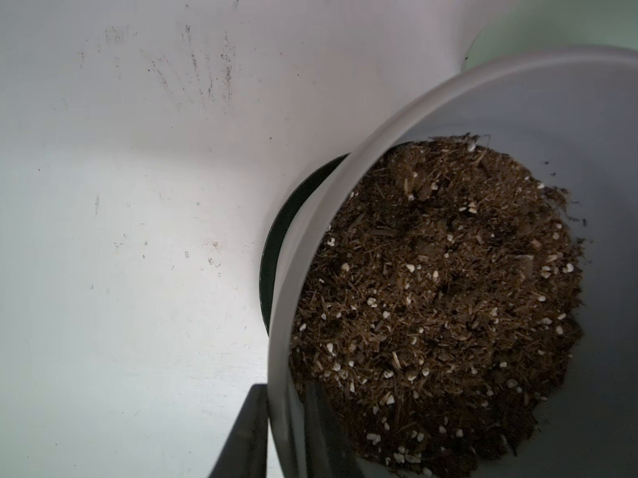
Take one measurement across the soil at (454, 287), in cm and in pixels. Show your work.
Physical span: about 14.9 cm
Opposite edges: (361, 457), (522, 166)
Apparent span = sqrt((522 - 361)^2 + (457 - 166)^2) = 333 px
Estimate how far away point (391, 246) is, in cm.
13.4
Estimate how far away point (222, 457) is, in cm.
6.5
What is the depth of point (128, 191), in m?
0.24
